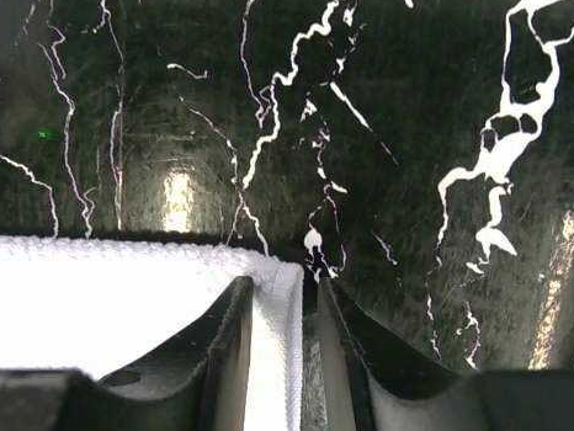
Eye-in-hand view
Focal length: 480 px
the towel located at (49, 297) range from camera: 168 mm
camera range to the point at (186, 65): 154 mm
estimated 3D distance, the point at (249, 250) to the towel located at (49, 297): 73 mm
the point at (249, 250) camera distance: 163 mm
the point at (186, 65) ↔ the point at (490, 294) distance: 122 mm
the point at (150, 383)/the point at (65, 6) closer to camera: the point at (150, 383)
